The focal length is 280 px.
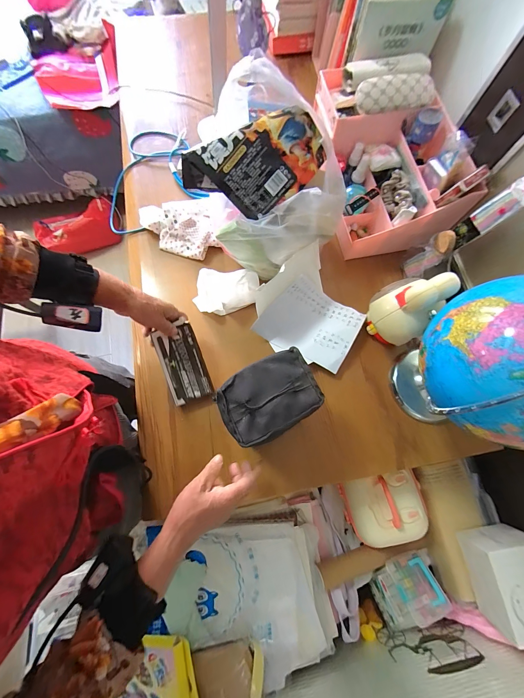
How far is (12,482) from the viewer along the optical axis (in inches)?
6.43

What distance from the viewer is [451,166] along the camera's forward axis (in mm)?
527

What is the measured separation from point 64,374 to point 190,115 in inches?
33.14

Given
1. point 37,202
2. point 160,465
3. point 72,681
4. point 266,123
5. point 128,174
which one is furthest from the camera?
point 37,202

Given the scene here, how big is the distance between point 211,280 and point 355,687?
2.726 ft

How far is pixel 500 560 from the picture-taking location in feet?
1.65

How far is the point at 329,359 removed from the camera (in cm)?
55.3

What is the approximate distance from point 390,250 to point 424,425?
393 millimetres

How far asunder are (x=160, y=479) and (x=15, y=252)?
1.329 feet

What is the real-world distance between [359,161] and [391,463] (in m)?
0.63

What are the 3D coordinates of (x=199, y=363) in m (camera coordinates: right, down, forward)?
(-0.118, 0.027, 0.525)

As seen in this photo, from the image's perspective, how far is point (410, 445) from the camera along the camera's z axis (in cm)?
54.3

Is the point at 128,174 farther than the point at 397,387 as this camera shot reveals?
Yes

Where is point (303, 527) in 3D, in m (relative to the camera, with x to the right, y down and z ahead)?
(0.093, 0.395, 0.614)

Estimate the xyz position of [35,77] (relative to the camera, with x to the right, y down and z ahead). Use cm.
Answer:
(-85.2, -102.4, 104.4)

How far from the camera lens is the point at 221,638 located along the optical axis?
1.716ft

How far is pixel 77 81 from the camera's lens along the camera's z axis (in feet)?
3.52

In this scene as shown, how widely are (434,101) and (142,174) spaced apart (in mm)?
676

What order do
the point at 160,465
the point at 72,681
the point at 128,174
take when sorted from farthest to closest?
the point at 128,174 → the point at 160,465 → the point at 72,681

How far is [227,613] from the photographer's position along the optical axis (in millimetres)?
544

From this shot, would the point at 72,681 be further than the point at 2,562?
Yes

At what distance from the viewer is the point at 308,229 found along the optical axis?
0.50 meters

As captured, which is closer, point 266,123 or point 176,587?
point 266,123
